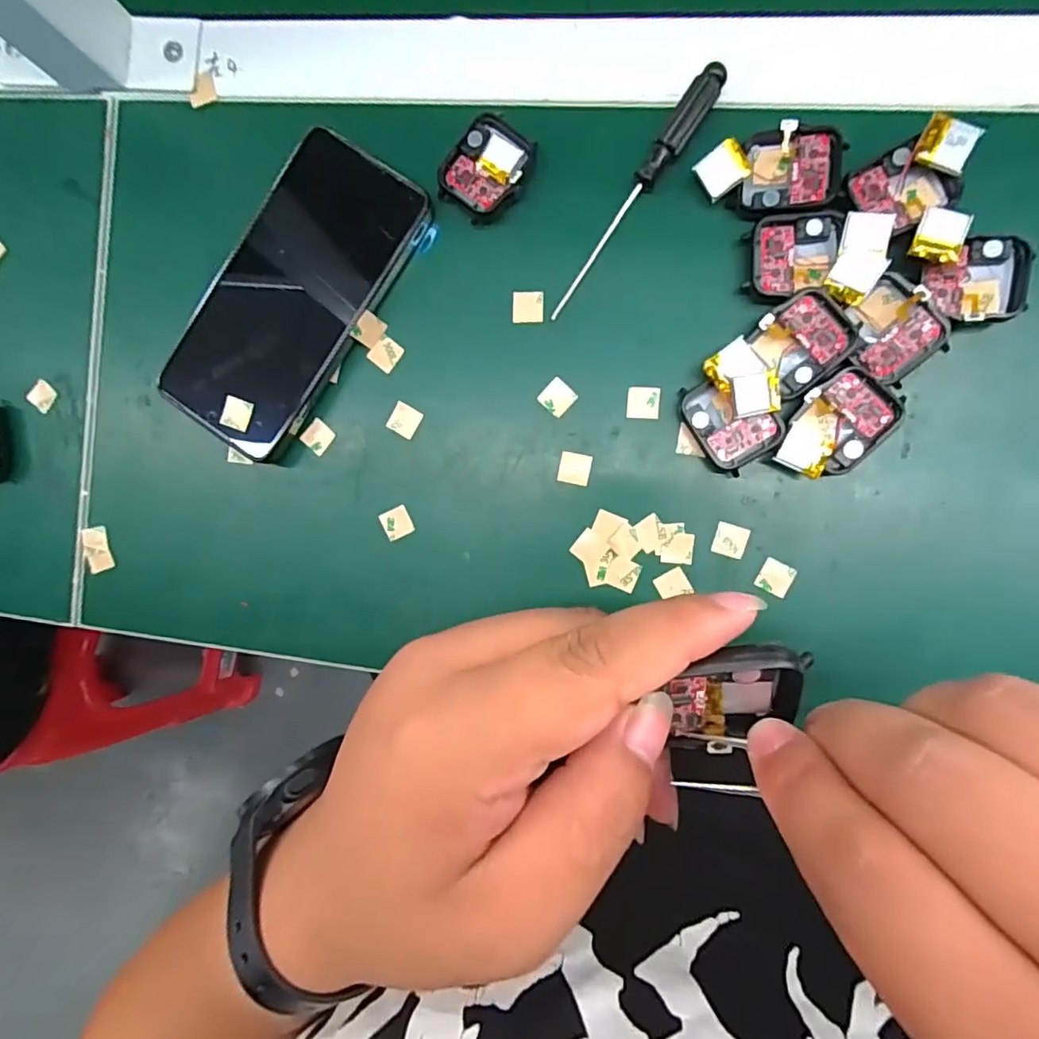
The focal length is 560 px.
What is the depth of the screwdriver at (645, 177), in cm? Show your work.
Edges: (720, 62), (554, 320)
True span across the view ≈ 14.8 cm
Apparent span = √((720 − 554)² + (320 − 62)²) = 307 px
Depth = focal length × true span / apparent span = 560 × 14.8 / 307 = 27.0 cm
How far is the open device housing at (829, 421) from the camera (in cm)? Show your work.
Edges: (873, 379), (800, 475)
True span across the view ≈ 5.6 cm
Apparent span = √((873 − 800)² + (475 − 379)²) = 121 px
Depth = focal length × true span / apparent span = 560 × 5.6 / 121 = 25.9 cm
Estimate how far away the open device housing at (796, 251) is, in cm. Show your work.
Edges: (751, 255), (837, 255)
True span across the view ≈ 4.0 cm
Apparent span = 837 − 751 = 86 px
Depth = focal length × true span / apparent span = 560 × 4.0 / 86 = 26.0 cm
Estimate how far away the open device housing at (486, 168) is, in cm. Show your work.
Edges: (514, 130), (459, 205)
True span across the view ≈ 4.6 cm
Apparent span = √((514 − 459)² + (205 − 130)²) = 93 px
Depth = focal length × true span / apparent span = 560 × 4.6 / 93 = 27.7 cm
